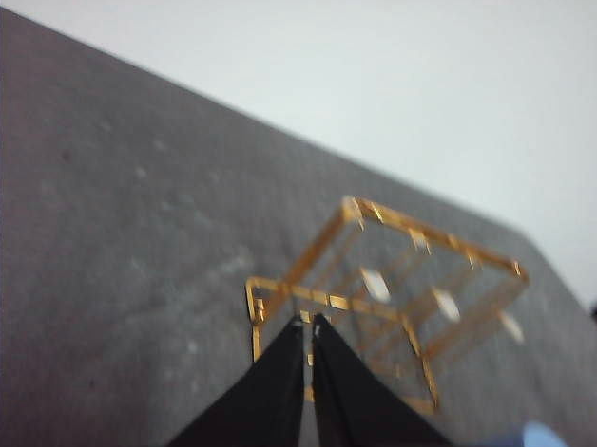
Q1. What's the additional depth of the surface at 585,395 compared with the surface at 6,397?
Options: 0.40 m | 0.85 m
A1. 0.40 m

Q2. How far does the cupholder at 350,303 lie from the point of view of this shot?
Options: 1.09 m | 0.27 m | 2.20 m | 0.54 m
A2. 0.54 m

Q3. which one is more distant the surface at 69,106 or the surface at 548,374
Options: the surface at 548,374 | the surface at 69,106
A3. the surface at 548,374

